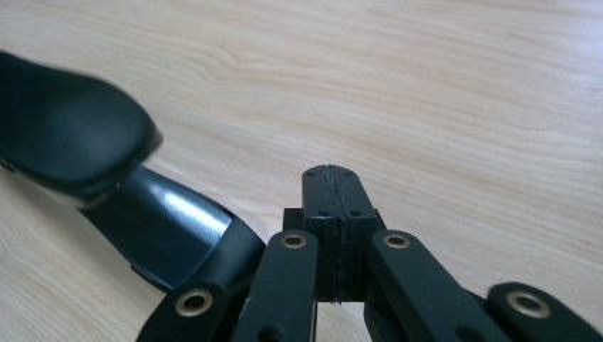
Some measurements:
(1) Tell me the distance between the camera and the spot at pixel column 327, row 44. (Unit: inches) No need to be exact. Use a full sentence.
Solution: The scene depth at the spot at pixel column 327, row 44 is 10 inches.
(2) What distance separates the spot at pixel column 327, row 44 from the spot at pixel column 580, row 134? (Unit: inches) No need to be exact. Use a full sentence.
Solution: The estimated distance from the spot at pixel column 580, row 134 to the spot at pixel column 327, row 44 is 7 inches.
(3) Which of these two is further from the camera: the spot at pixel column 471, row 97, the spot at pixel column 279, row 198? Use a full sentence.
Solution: Of the spot at pixel column 471, row 97 and the spot at pixel column 279, row 198, the camera is farther from the spot at pixel column 471, row 97.
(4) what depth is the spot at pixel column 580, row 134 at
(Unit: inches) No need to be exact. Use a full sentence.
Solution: By my estimate, the spot at pixel column 580, row 134 is 7 inches from the camera.
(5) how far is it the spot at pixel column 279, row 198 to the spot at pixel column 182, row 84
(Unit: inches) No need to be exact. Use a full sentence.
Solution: The Euclidean distance from the spot at pixel column 279, row 198 to the spot at pixel column 182, row 84 measures 5 inches.
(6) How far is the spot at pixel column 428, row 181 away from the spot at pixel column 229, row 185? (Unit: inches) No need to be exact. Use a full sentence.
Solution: From the spot at pixel column 428, row 181 to the spot at pixel column 229, row 185 it is 5 inches.
